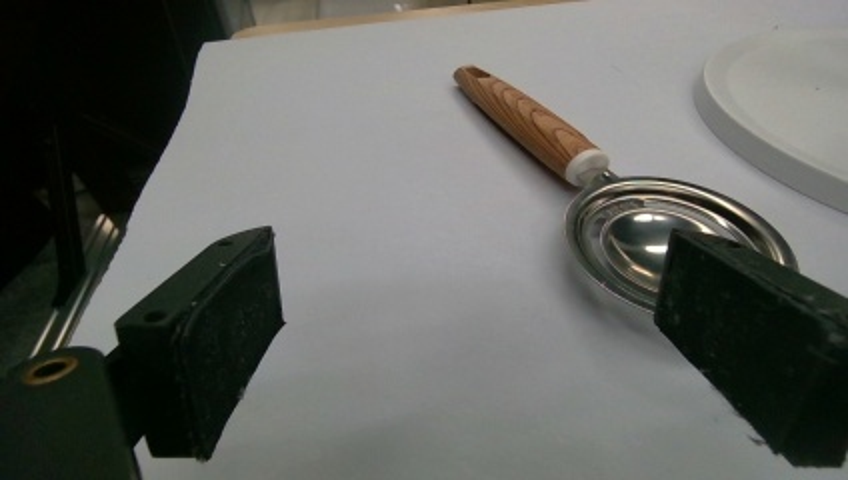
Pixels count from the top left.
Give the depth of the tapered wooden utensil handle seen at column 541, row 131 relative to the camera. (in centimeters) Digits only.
19.7

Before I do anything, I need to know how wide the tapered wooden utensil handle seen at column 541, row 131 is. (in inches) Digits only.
0.8

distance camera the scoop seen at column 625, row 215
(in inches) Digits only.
6.3

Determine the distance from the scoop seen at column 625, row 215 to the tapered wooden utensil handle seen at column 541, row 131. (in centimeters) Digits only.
5.8

